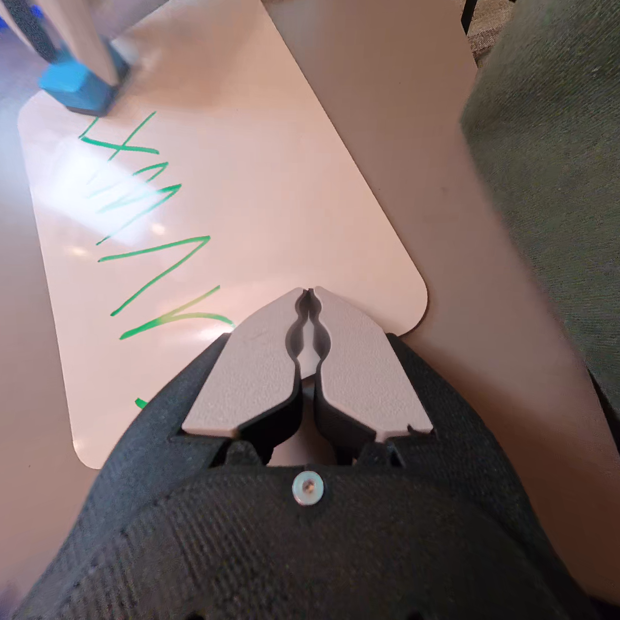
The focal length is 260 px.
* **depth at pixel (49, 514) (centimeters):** 15.9
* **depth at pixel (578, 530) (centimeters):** 10.7
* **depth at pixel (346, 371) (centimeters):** 8.0
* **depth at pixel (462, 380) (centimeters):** 12.6
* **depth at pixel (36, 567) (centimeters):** 15.5
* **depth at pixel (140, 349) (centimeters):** 16.5
